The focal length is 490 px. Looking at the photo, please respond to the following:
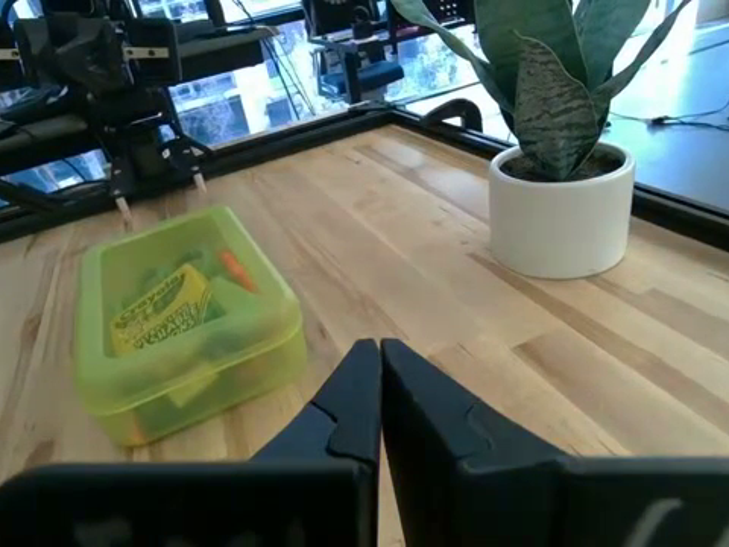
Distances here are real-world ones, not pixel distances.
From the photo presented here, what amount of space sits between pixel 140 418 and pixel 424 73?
3492 mm

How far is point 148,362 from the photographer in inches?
10.30

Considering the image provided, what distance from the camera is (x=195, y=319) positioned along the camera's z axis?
294 mm

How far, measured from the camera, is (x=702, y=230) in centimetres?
37.4

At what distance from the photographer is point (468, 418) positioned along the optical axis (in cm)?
6.8

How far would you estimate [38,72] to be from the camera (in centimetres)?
44.5

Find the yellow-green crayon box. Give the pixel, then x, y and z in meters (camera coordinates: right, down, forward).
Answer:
(164, 310), at (-0.131, 0.024, 0.311)

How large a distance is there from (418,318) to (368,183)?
0.272 meters

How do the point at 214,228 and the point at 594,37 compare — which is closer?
the point at 594,37

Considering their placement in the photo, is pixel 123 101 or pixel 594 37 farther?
pixel 123 101

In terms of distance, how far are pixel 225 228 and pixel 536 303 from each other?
0.246 metres

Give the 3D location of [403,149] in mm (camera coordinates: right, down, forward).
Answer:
(50, -166, 661)

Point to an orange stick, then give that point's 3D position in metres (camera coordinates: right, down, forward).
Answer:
[234, 269], at (-0.092, -0.003, 0.339)

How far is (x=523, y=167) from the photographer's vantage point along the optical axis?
0.379 meters

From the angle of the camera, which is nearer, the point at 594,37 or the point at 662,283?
the point at 594,37

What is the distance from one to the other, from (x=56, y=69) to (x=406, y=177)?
374 mm

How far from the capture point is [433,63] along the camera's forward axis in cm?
338.1

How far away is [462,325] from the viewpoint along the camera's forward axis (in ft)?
1.102

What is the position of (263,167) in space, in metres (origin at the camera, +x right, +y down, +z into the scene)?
(-0.145, -0.151, 0.691)
